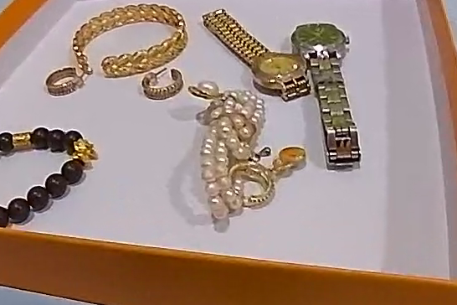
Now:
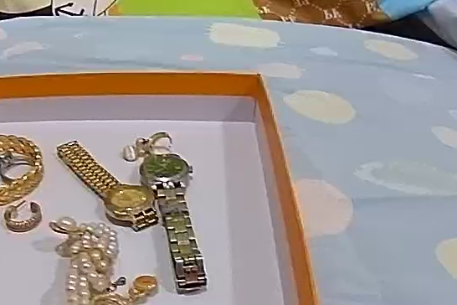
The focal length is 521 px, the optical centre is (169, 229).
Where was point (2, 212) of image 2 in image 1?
[139, 79]
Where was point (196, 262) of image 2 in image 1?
[349, 134]
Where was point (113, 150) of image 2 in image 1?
[261, 19]
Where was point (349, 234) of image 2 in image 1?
out of view
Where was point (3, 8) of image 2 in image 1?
out of view
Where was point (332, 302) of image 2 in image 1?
out of view
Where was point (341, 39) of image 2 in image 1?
out of view
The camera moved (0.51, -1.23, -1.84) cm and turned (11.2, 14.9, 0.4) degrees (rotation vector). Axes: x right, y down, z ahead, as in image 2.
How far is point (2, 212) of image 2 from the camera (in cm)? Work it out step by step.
In image 1: (139, 79)
Lens distortion: too large to triangulate
Estimated depth ≈ 23.9 cm
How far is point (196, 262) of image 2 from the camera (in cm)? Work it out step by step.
In image 1: (349, 134)
Lens distortion: too large to triangulate
Estimated depth ≈ 19.8 cm
